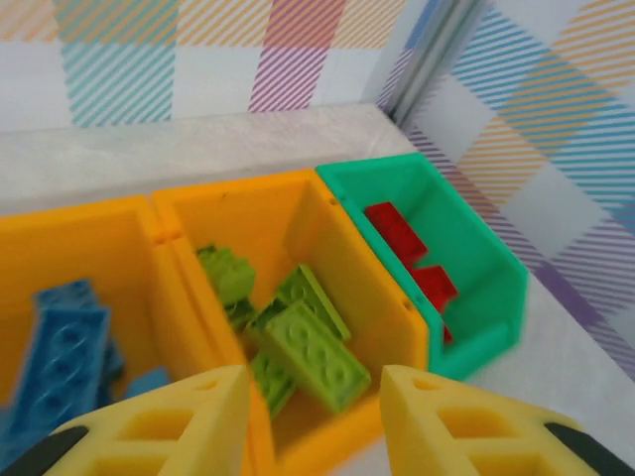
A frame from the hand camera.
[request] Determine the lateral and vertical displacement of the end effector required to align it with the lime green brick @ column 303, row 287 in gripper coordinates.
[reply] left by 1 centimeter, down by 9 centimeters
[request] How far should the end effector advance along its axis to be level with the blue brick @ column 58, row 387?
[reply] 6 centimeters
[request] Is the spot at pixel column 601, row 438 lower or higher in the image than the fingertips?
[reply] lower
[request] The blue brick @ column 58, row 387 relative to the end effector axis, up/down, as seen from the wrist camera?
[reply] down by 7 centimeters
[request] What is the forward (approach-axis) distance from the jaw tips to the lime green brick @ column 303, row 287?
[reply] 18 centimeters
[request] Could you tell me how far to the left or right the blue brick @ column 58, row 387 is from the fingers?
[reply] left by 12 centimeters
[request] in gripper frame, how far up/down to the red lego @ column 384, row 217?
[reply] down by 7 centimeters
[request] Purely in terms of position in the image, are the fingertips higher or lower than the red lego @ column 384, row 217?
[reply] lower
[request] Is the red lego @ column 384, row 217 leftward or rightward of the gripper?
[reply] right
